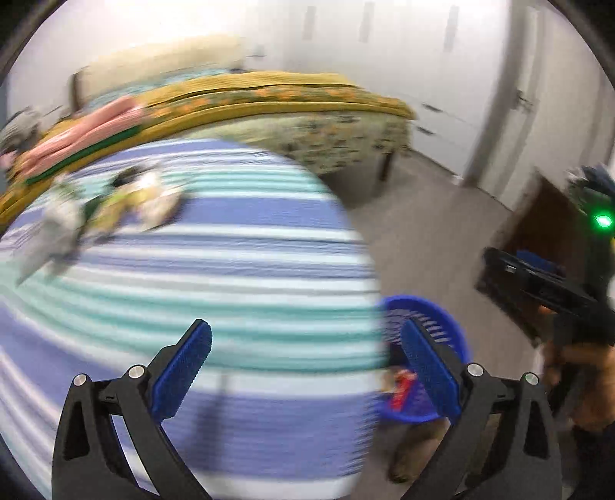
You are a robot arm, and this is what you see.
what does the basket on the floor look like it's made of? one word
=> plastic
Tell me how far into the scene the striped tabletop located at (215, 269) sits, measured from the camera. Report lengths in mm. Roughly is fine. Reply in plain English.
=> 185 millimetres or so.
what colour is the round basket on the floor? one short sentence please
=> the basket is blue.
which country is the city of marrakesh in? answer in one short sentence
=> marrakesh is in morocco.
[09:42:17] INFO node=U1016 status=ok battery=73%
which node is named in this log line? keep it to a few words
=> node U1016
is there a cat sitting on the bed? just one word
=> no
